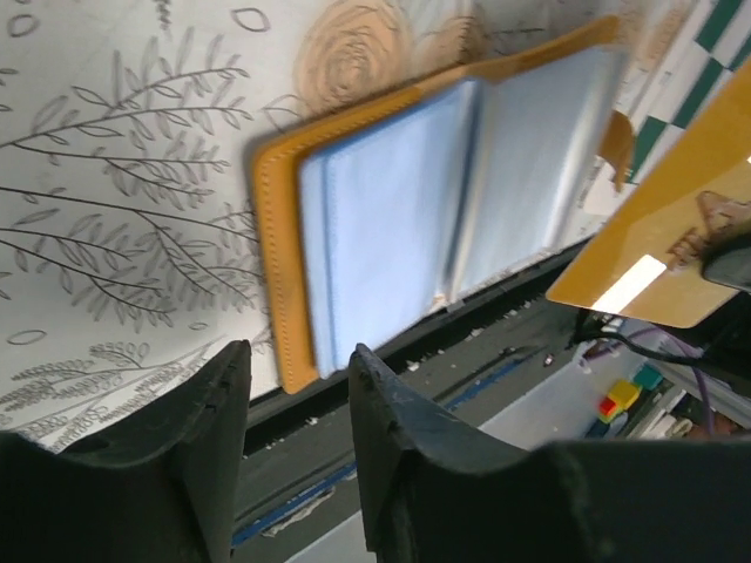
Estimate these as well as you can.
Q1. Suppose the photo fades out column by column, beginning on the right. Is the chequered board at 749,24 gone before the middle of the picture?
A1. Yes.

Q2. Pushing the orange-yellow credit card at 717,190 from its right side in the image, would it travel toward the edge or the middle of the photo?
A2. The middle.

Q3. To centre the chequered board at 749,24 in a zoomed-in view, which direction should the view window pan, right or left?
A3. Right.

Q4. When the gripper slides sideways to push the orange-yellow credit card at 717,190, which side of the gripper leads, right or left, from the camera's view?
A4. Right.

